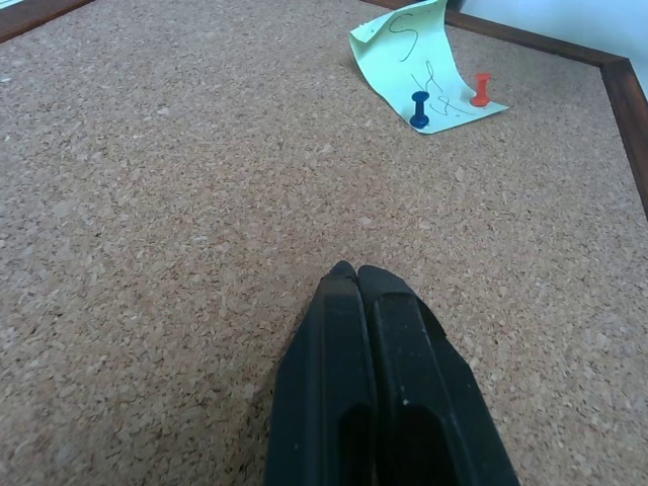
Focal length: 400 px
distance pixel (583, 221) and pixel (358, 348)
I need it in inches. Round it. 4
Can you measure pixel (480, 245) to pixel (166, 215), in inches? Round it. 4
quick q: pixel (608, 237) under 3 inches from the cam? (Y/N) N.
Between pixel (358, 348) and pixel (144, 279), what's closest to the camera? pixel (358, 348)
